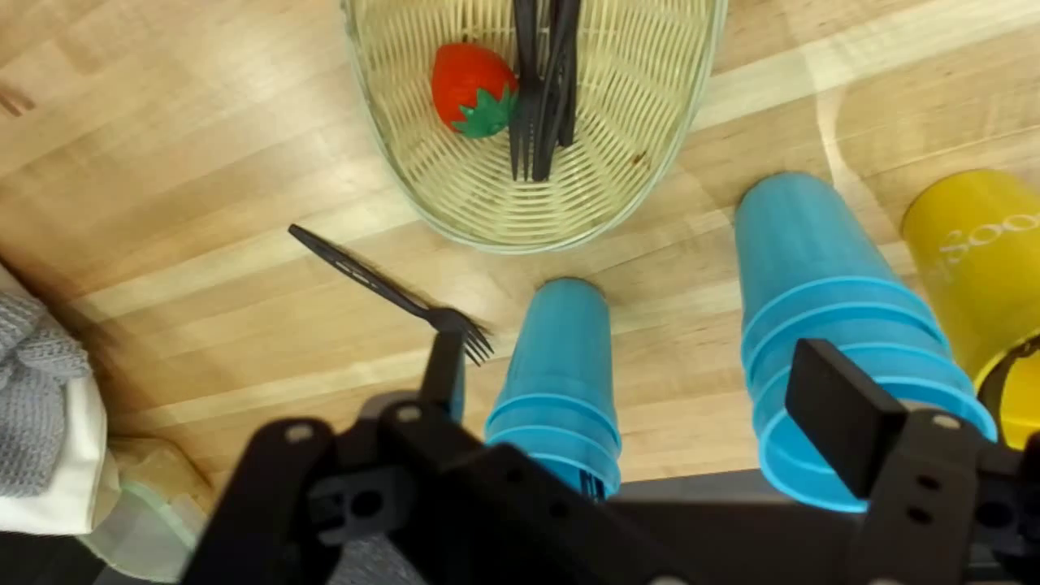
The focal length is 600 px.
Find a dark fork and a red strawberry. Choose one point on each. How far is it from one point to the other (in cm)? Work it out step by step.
Dark fork: at (373, 279), depth ≈ 42.3 cm
Red strawberry: at (467, 80), depth ≈ 28.0 cm
Difference in the image plane ≈ 12.1 cm
Depth difference = 42.3 − 28.0 = 14.3 cm
Distance = √(difference in the image plane² + depth difference²) = √(12.1² + 14.3²) = 18.7 cm
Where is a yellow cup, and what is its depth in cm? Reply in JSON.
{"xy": [974, 259], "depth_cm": 27.3}
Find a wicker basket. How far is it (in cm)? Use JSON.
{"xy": [626, 147], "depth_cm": 30.6}
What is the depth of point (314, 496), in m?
0.096
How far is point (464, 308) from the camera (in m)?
0.435
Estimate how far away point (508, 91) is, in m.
0.290
